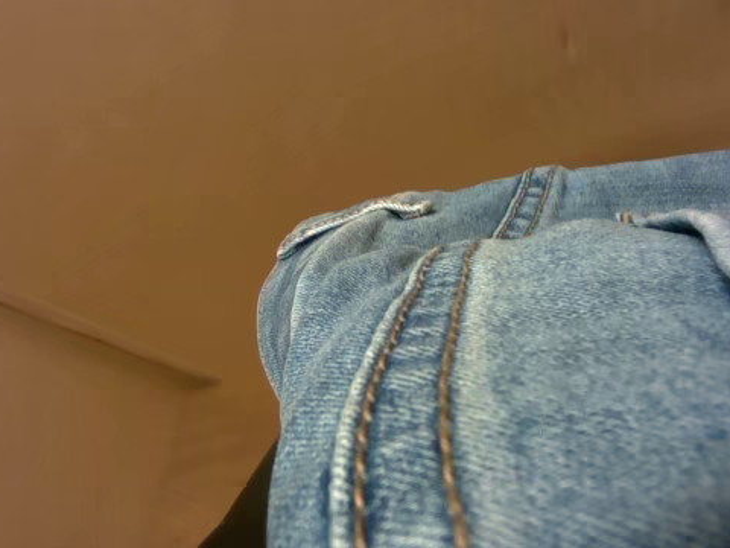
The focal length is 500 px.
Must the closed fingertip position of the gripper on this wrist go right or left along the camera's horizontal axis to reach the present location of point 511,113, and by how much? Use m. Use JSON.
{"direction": "right", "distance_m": 0.137}

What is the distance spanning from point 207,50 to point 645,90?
37.7 centimetres

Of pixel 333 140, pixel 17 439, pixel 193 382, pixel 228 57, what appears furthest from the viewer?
pixel 193 382

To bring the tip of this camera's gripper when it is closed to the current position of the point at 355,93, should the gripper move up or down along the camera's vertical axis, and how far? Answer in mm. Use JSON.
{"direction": "up", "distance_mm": 196}

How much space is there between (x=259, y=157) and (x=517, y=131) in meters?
0.252

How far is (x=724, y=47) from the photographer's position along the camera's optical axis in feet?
1.321

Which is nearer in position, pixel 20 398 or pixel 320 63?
pixel 320 63

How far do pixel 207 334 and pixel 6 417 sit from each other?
1.063 feet

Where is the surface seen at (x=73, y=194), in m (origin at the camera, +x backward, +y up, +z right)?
(-0.538, 0.090, -0.330)

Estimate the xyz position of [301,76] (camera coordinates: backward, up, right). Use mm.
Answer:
(-431, 174, -56)

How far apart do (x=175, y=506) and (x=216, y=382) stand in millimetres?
211

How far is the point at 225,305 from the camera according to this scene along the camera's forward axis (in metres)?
0.688

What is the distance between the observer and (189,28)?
40.1 cm

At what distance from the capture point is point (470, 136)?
18.56 inches

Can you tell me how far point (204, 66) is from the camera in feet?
1.396

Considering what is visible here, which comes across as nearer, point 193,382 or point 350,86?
point 350,86

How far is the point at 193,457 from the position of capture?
2.772 feet

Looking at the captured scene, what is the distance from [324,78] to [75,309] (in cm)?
53.5

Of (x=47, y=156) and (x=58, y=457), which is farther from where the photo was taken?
(x=58, y=457)

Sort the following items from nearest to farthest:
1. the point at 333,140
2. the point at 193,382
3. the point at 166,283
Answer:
the point at 333,140, the point at 166,283, the point at 193,382

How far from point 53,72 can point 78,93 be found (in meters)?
0.025

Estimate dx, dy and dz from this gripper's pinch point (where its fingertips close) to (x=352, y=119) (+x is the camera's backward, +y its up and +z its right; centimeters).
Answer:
(-36.6, 17.9, -0.7)

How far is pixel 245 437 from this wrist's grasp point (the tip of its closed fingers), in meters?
0.738

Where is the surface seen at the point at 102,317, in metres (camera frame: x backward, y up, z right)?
(-0.723, -0.065, -0.396)

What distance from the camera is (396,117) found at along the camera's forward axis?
1.504 feet

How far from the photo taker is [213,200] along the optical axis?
0.541 metres

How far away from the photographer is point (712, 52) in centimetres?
40.6
